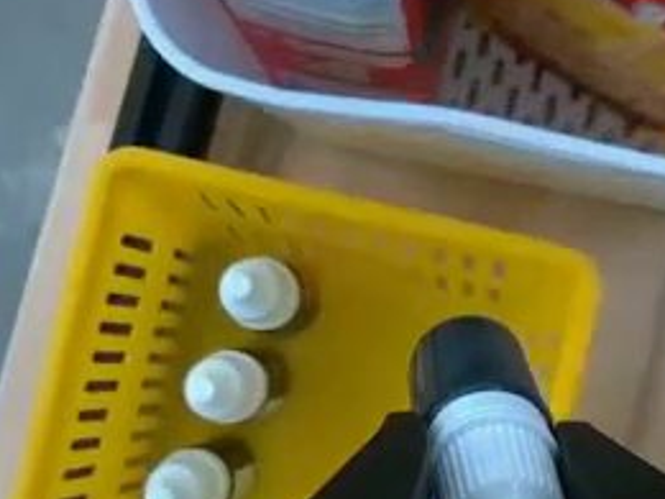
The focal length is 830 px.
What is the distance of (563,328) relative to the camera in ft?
0.556

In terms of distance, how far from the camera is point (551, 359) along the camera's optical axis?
0.173 metres

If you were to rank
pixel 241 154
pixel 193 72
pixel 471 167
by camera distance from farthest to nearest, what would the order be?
pixel 241 154, pixel 471 167, pixel 193 72

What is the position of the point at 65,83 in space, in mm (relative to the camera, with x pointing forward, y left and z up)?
(1176, 357, 223)

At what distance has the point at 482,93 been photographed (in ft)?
0.752

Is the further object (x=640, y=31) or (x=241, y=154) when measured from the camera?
(x=241, y=154)

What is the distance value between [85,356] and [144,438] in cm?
4.2

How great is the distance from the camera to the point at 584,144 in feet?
0.468

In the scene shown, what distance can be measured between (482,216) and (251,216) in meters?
0.066

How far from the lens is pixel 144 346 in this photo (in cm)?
21.7

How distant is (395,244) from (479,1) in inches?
2.65

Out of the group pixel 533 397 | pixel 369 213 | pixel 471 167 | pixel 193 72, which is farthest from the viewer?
pixel 471 167

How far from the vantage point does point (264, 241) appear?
0.745ft

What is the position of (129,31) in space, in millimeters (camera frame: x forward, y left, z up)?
(248, 57, 62)

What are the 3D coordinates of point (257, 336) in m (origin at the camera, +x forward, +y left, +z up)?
(0.232, 0.020, -0.024)

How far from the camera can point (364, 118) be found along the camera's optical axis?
15.6 cm

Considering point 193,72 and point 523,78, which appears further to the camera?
point 523,78

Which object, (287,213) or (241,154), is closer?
(287,213)

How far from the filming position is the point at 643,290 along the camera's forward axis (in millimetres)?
218

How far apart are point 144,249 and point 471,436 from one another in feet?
0.440

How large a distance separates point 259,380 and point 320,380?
0.030 m

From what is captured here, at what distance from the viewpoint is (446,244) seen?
0.179m

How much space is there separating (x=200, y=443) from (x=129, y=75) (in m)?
0.107
